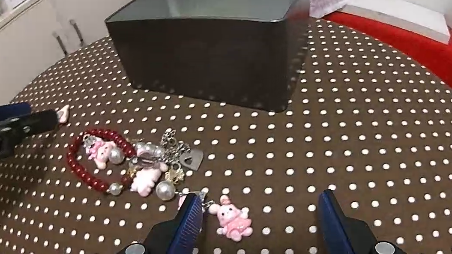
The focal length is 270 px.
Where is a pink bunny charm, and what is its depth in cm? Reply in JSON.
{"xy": [234, 222], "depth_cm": 12.9}
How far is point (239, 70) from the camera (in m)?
0.165
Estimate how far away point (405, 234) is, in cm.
11.9
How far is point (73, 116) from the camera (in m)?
0.200
